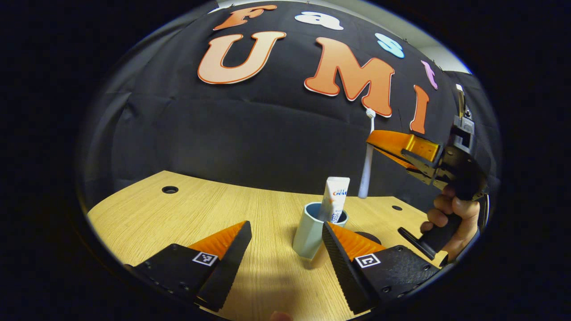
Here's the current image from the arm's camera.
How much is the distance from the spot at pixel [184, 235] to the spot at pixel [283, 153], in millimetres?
About 419 mm
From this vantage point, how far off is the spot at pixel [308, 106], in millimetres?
About 438 mm
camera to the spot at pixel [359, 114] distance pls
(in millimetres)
About 456 mm
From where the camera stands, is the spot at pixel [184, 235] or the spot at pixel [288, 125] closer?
The spot at pixel [184, 235]
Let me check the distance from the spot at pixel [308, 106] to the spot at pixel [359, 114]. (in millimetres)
About 201 mm
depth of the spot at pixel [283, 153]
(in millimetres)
About 500 mm
